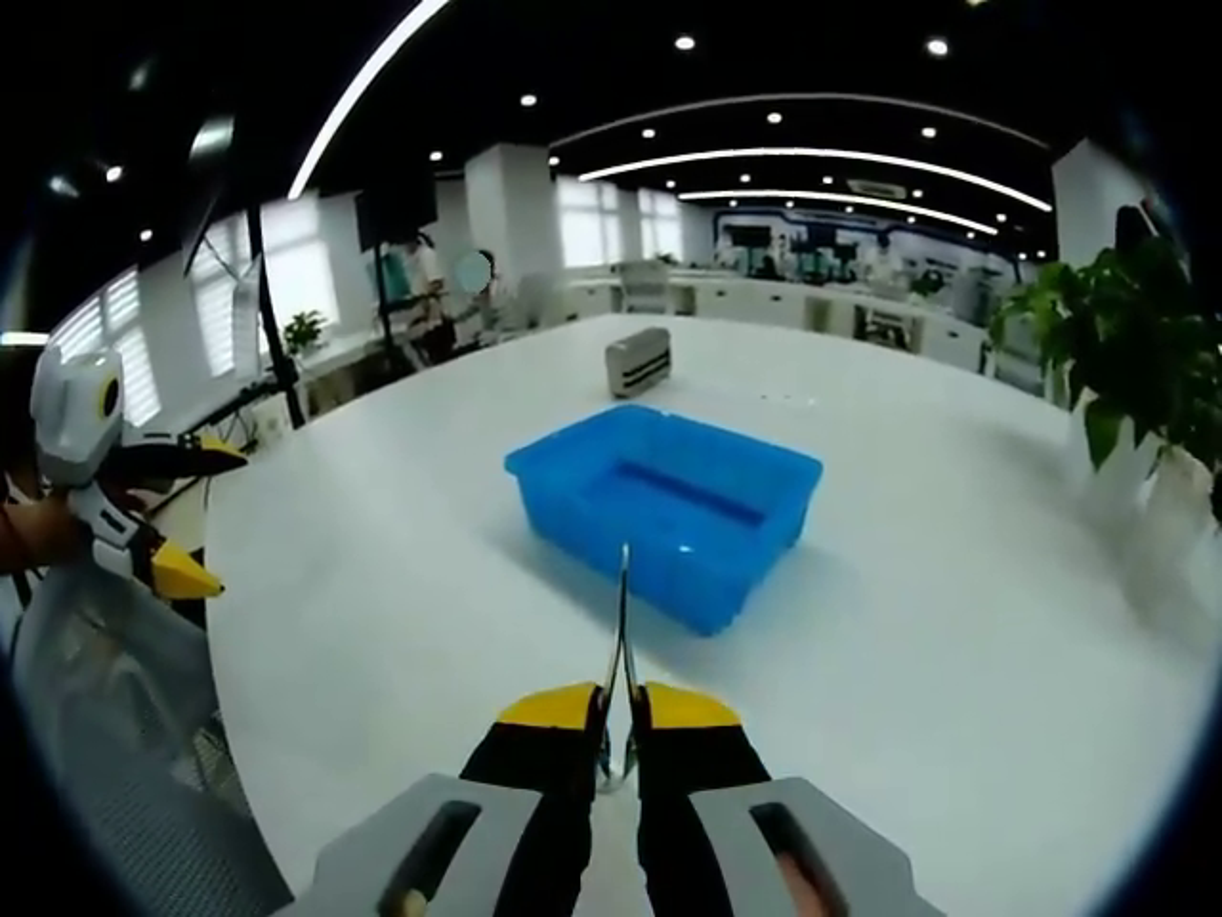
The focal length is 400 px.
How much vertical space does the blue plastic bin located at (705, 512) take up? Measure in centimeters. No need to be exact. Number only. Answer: 5
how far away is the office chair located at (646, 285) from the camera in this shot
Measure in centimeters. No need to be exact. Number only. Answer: 274
